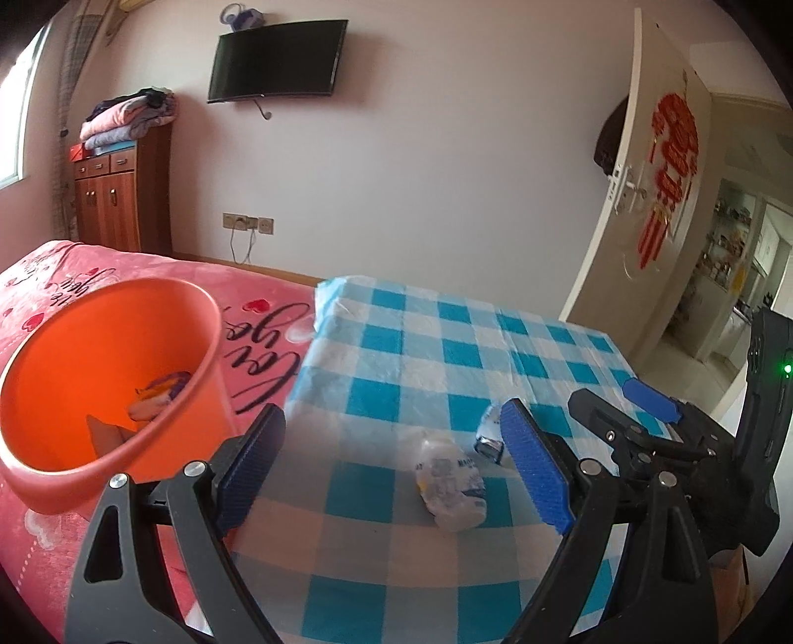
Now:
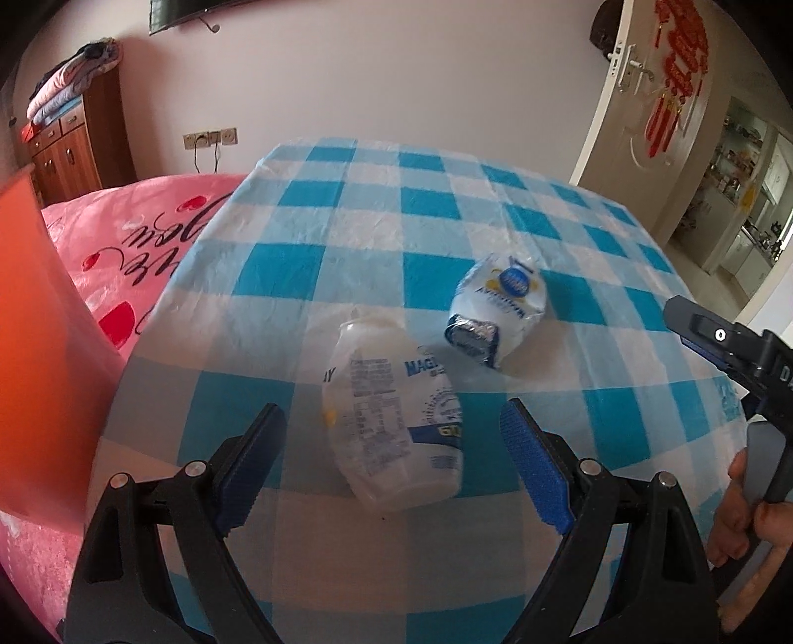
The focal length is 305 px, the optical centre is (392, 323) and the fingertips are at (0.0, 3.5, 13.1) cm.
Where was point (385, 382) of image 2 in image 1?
[447, 469]
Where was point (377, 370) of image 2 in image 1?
[444, 464]
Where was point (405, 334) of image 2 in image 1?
[456, 446]
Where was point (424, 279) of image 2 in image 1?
[461, 413]
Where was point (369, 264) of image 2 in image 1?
[429, 402]
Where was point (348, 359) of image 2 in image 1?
[430, 458]
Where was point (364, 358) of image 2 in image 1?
[437, 458]
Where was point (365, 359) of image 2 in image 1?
[438, 459]
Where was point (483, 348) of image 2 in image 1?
[494, 454]
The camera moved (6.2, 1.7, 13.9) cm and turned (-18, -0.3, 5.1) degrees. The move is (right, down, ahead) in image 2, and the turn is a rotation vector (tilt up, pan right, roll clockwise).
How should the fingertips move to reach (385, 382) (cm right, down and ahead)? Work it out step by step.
Match in image 1: (447, 469)
Lens distortion: too large to triangulate
Estimated depth: about 13.5 cm
Right of the camera = (x - centre x) * depth / focal length = (385 - 392) * 13.5 / 305 = -0.3 cm
Down from the camera = (y - centre y) * depth / focal length = (382 - 323) * 13.5 / 305 = 2.6 cm
From the fingertips = (right, down, depth) - fingertips = (-0.3, 2.6, 13.5) - (0.0, 3.5, 13.1) = (-0.3, -0.9, 0.4) cm
Would the fingertips close on that exact spot? maybe
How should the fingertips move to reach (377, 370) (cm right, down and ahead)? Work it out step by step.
Match in image 1: (444, 464)
Lens distortion: too large to triangulate
Estimated depth: about 13.6 cm
Right of the camera = (x - centre x) * depth / focal length = (377 - 392) * 13.6 / 305 = -0.7 cm
Down from the camera = (y - centre y) * depth / focal length = (370 - 323) * 13.6 / 305 = 2.1 cm
From the fingertips = (right, down, depth) - fingertips = (-0.7, 2.1, 13.6) - (0.0, 3.5, 13.1) = (-0.7, -1.4, 0.5) cm
Would the fingertips close on that exact spot? maybe
